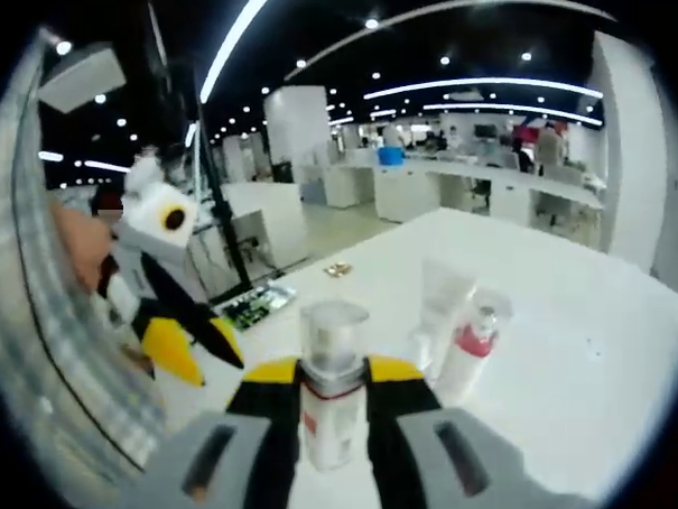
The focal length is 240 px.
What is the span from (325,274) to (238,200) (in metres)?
1.674

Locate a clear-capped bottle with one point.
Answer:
(332,375)

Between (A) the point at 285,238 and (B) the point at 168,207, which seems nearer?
(B) the point at 168,207

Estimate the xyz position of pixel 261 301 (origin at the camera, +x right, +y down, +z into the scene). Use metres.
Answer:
(-0.171, 0.103, 0.494)

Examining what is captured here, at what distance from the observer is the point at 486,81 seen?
9.693 ft

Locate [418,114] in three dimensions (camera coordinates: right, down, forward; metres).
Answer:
(2.021, -3.502, 4.901)

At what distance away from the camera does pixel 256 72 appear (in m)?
2.923

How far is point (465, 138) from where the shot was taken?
14.720 feet

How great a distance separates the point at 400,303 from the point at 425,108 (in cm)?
609.9

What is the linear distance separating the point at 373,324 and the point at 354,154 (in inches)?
131.53

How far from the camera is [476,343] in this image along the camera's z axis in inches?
6.94

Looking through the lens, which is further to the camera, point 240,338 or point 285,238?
point 285,238

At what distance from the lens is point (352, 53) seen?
9.117 feet

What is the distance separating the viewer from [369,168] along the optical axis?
3.545m

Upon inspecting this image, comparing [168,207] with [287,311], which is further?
[287,311]

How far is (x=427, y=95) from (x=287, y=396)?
641.6cm

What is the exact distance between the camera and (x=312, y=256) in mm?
2359

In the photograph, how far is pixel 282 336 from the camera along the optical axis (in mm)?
393
